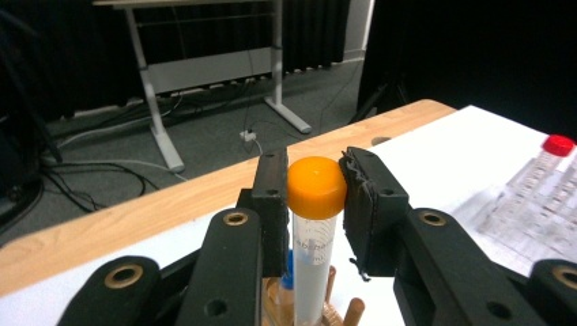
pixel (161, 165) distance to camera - 4.7 ft
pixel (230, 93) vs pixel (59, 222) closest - pixel (59, 222)
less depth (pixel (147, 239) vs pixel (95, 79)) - pixel (147, 239)
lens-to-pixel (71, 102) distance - 5.7 ft
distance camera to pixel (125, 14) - 4.1 ft
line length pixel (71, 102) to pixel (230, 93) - 3.2 ft
